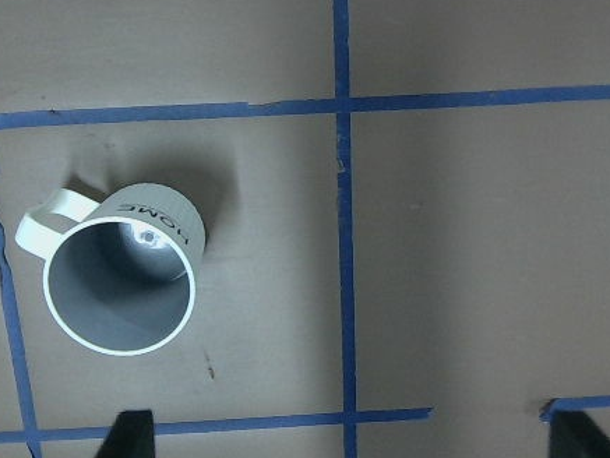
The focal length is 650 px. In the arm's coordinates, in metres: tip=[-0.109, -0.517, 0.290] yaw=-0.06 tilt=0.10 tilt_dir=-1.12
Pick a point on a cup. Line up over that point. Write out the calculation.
Cup: at (120, 271)
Where the gripper would land: (296, 192)
Gap right in the picture ≈ -0.123 m
Gap up in the picture ≈ -0.051 m
Picture right, in the arm's axes = (cos(yaw), sin(yaw)) = (cos(-0.06), sin(-0.06)) = (0.998, -0.060)
Picture up, in the arm's axes = (-sin(yaw), cos(yaw)) = (0.060, 0.998)
Move = gap right * picture right + gap up * picture up = -0.123 * (0.998, -0.060) + (-0.051) * (0.060, 0.998) = (-0.126, -0.044) m
Target = tip + move = (-0.109, -0.517) + (-0.126, -0.044) = (-0.235, -0.561) m
Distance to move = sqrt((-0.126)^2 + (-0.044)^2) = 0.133 m
Lined up already (within 0.02 m)? 0.133 >= 0.02, so no
